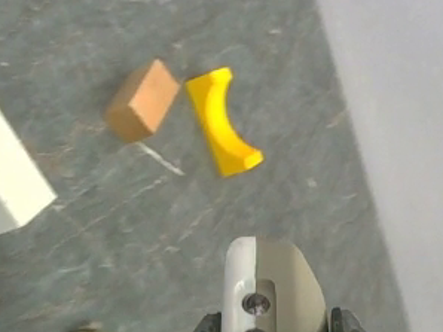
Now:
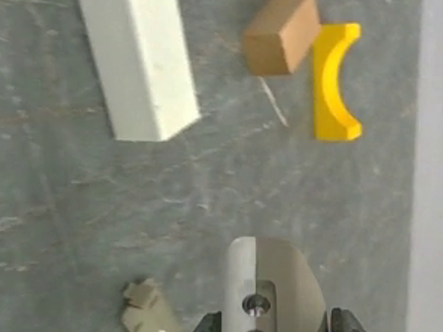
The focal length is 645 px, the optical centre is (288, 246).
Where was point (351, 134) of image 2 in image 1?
[250, 162]
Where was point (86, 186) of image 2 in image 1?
out of view
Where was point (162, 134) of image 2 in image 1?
[19, 221]
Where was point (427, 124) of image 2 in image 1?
[366, 125]
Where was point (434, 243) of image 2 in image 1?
[408, 230]
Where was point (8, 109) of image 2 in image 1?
out of view
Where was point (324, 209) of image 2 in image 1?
[255, 233]
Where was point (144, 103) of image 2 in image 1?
out of view
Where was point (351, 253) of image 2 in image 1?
hidden
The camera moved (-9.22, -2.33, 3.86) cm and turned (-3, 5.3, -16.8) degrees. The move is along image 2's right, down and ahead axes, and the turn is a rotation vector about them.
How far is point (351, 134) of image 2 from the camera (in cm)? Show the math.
Same point in image 1: (250, 162)
Lens distortion: small
Corrected for the turn = (250, 162) rotated by (3, -5.3, 16.8) degrees = (221, 111)
Shift in x = 221 - 351 = -130 px
Pixels from centre = 221 - 288 = -67 px
Depth = (focal length × move right - pixels from centre × move ahead) / shift = (645 × (-9.22) - (-67) × 3.86) / (-130) = (-5946.9 - (-258.62)) / (-130) = -5688.28 / (-130) = 43.8 cm
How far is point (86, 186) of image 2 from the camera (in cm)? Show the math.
Same point in image 1: out of view, so can't triangulate
Estimated depth ≈ 24.2 cm
